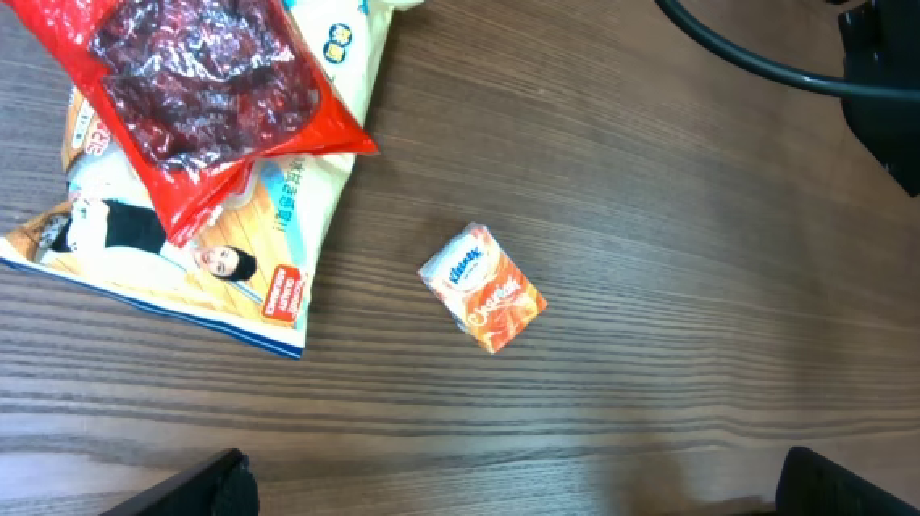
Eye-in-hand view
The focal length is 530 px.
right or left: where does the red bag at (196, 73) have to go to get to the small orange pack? Right.
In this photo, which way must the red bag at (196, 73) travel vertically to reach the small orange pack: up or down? Down.
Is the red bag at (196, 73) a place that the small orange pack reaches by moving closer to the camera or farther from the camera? Closer.
